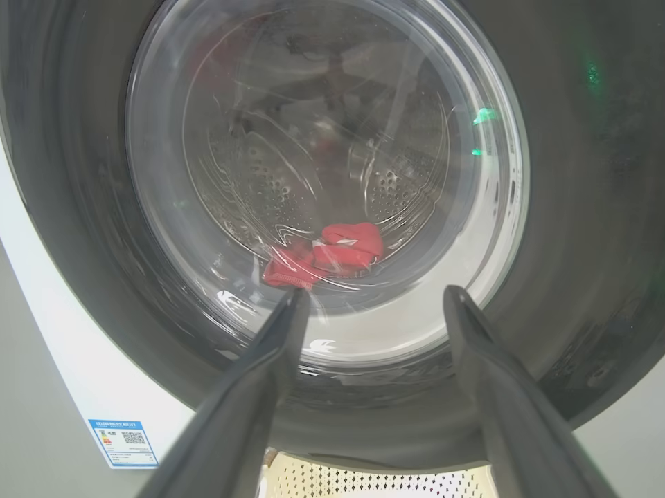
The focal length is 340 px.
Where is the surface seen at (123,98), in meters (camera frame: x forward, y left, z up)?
(0.292, 0.167, 0.121)

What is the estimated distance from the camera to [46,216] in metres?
0.272

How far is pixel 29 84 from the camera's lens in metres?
0.241

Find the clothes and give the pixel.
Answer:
(323, 256)

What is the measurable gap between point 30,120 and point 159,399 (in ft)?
1.083

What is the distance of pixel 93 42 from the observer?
25.2cm

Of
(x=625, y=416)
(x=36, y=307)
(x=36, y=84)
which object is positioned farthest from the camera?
(x=625, y=416)

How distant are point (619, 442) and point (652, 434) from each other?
0.087m

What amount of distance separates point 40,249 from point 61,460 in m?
0.420

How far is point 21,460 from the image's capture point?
54.3cm

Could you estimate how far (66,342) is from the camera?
0.393 m

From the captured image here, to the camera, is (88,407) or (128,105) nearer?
(128,105)

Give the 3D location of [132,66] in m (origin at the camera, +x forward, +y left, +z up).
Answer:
(0.288, 0.158, 0.145)

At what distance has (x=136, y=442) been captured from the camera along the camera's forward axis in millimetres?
475

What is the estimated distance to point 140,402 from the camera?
43.6 cm

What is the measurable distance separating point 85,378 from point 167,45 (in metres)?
0.379

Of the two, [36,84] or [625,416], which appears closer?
[36,84]

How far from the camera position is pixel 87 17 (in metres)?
0.240
